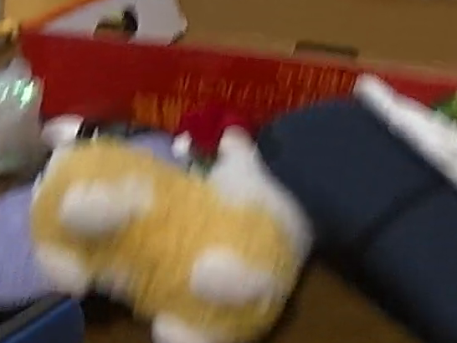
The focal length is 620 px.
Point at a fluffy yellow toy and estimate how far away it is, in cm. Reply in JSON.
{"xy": [203, 257], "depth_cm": 20.4}
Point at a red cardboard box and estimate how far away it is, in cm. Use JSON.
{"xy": [157, 45], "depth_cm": 35.1}
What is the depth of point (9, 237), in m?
0.251
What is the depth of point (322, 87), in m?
0.336
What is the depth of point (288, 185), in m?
0.255
